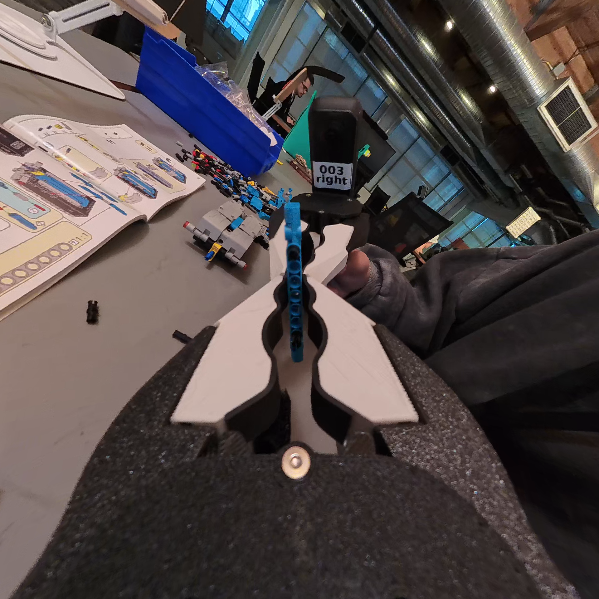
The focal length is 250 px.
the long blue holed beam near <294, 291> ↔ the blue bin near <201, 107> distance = 571 millimeters.
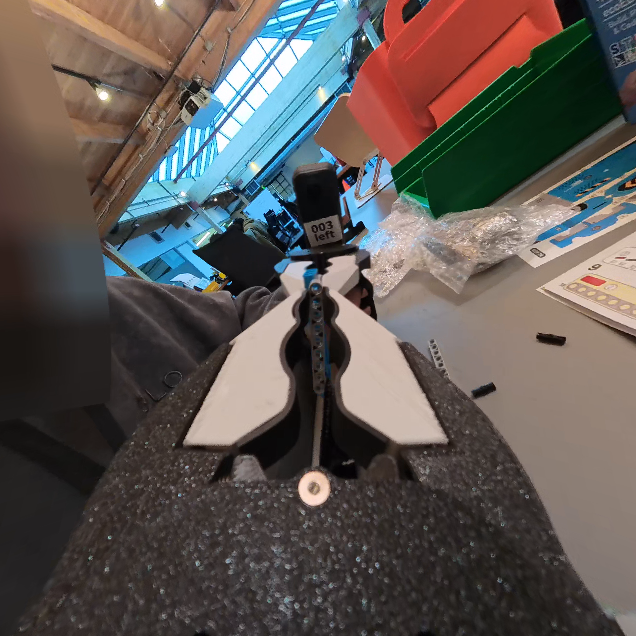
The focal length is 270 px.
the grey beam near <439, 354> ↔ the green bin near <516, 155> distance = 312 millimeters.
